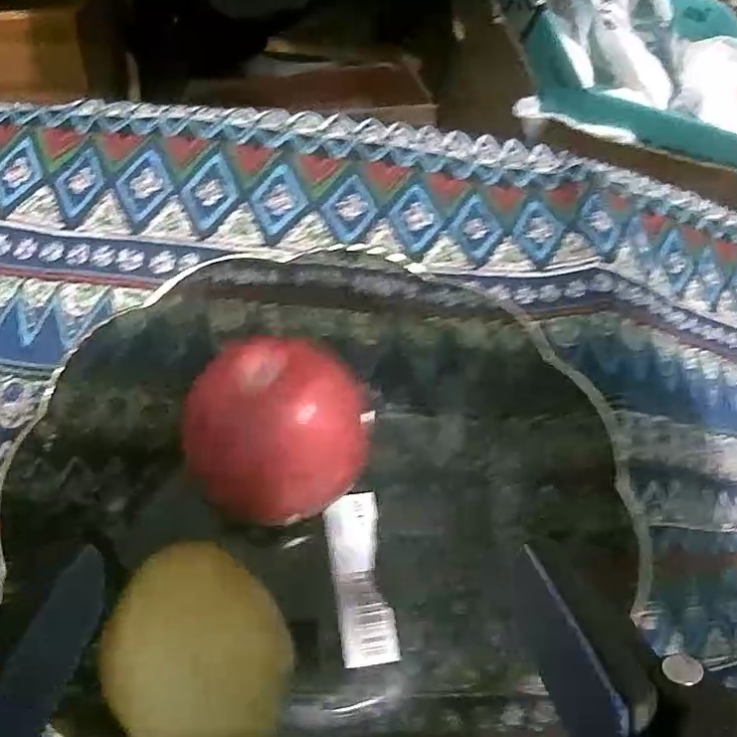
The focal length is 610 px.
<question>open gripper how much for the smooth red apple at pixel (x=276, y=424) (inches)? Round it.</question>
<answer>I'd say 3 in.</answer>
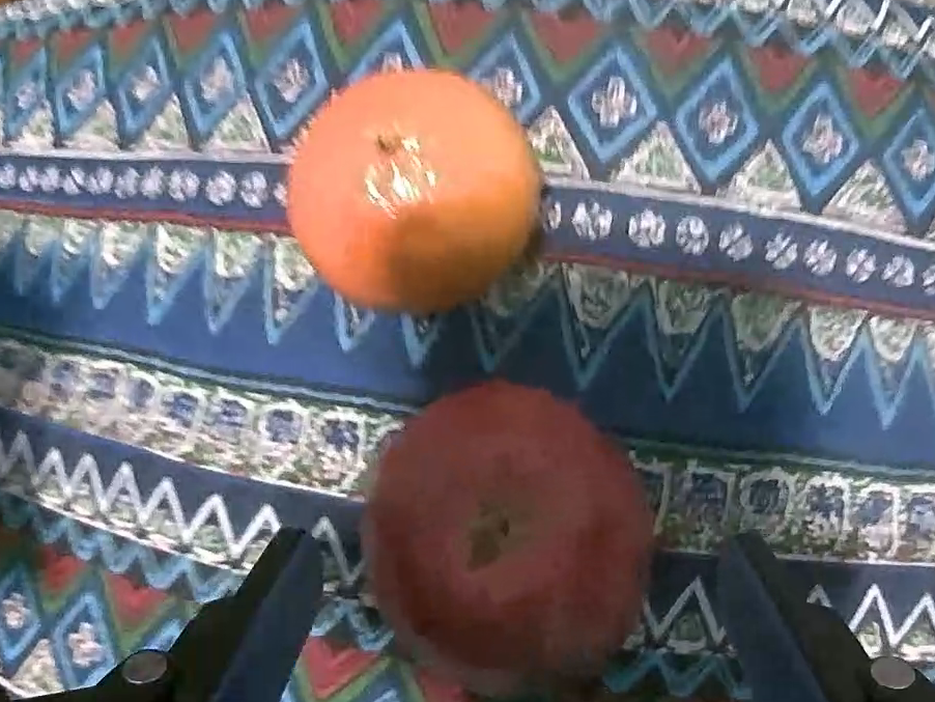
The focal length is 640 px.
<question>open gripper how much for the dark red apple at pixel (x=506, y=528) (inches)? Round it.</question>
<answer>I'd say 2 in.</answer>
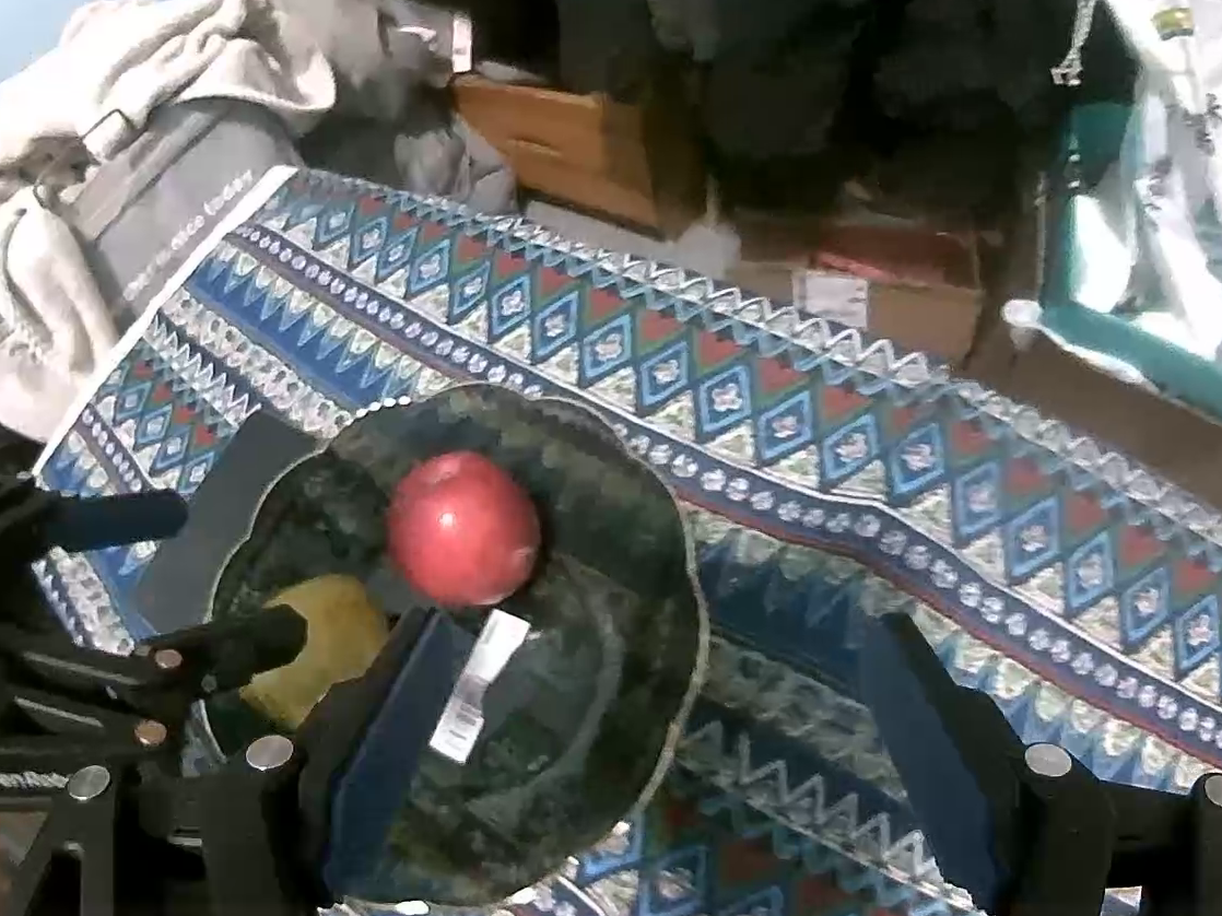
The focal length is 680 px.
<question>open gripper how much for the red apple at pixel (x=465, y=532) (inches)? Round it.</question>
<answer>I'd say 3 in.</answer>
